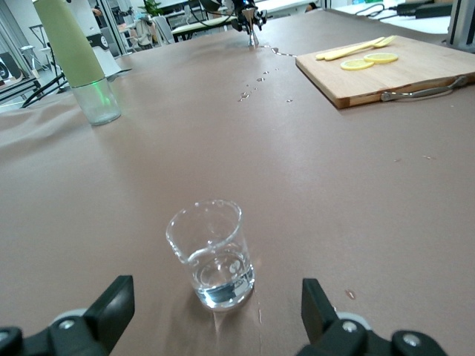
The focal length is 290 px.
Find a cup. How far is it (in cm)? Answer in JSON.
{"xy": [205, 236], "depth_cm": 21.6}
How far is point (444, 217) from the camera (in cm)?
21.5
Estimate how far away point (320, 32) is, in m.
0.98
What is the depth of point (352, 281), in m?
0.19
